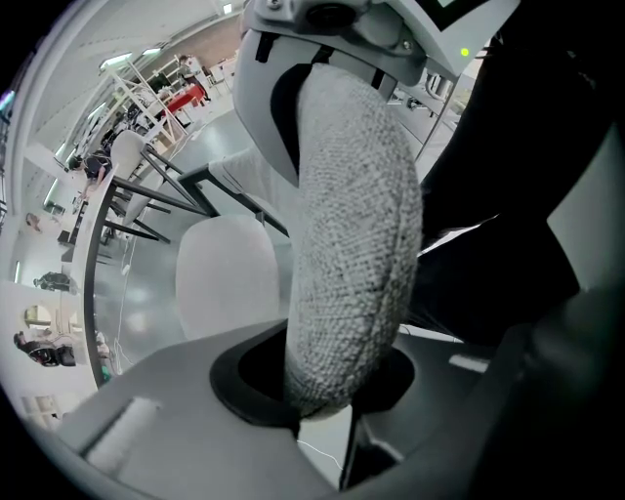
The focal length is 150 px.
Find the depth of the spot at (x=393, y=211).
(A) 5 cm
(B) 7 cm
A
between the spot at (x=273, y=117) and the spot at (x=174, y=267) which is further from camera
(A) the spot at (x=174, y=267)
(B) the spot at (x=273, y=117)
A
Guess how far the spot at (x=389, y=285) is from the lens.
(A) 10 cm
(B) 5 cm
B
What is the depth value of the spot at (x=381, y=241)?
(A) 9 cm
(B) 5 cm
B
At what distance from the camera does the spot at (x=401, y=230) appear?
(A) 10 cm
(B) 1 cm
(C) 5 cm
(D) 3 cm
C
